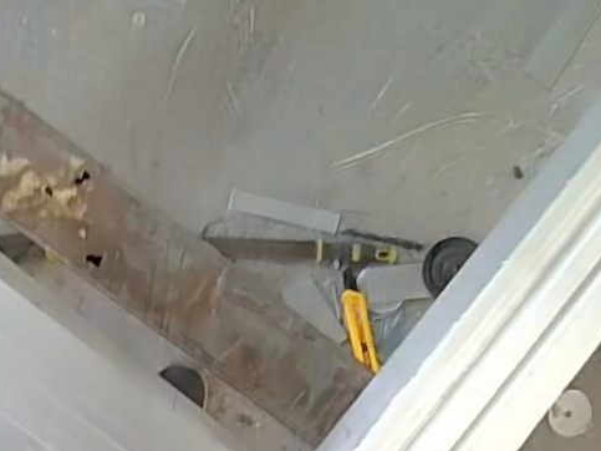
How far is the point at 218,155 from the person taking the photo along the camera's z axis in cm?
101.6

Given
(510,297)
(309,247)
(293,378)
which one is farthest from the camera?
(309,247)

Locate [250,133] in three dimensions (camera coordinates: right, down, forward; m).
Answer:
(-0.072, -0.133, 1.024)

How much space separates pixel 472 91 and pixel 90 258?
683 mm

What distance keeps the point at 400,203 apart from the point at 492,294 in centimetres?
51.0

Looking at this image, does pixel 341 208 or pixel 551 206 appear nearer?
pixel 551 206

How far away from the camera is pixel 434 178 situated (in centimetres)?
103.3

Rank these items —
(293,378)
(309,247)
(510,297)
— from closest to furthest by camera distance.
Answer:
(510,297), (293,378), (309,247)

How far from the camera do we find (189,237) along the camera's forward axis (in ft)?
1.879

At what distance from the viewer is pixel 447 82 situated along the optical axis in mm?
1039

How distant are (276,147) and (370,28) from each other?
21.8 centimetres

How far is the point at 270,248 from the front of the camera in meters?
0.998

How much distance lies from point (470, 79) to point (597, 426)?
0.564 m

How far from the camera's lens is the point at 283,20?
1020 millimetres

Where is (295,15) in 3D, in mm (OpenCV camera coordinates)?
(-7, -301, 1019)

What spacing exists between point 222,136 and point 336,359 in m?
0.519

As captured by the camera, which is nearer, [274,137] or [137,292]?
[137,292]

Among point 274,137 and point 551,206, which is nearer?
point 551,206

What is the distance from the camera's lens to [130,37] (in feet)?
3.228

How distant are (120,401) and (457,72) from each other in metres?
0.737

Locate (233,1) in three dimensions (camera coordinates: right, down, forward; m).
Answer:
(-0.095, -0.317, 1.010)

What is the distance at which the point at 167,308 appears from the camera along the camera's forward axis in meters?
0.570

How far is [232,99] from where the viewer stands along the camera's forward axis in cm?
101.7
